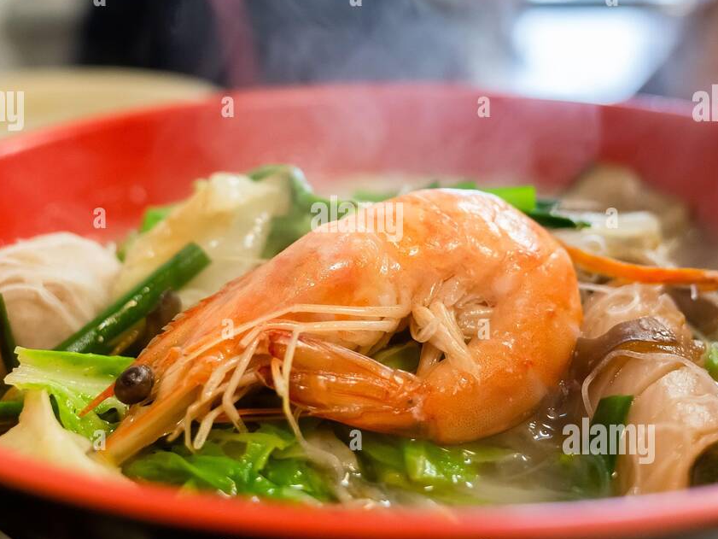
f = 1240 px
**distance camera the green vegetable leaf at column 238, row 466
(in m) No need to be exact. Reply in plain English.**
Around 0.22 m.

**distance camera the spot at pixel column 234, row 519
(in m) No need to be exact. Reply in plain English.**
Around 0.17 m.

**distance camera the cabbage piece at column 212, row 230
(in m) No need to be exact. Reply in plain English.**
Around 0.28 m.

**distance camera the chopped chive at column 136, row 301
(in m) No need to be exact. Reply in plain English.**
Around 0.26 m.

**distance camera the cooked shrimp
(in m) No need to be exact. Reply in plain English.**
Around 0.22 m.

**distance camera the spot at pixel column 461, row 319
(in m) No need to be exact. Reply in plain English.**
Around 0.23 m.

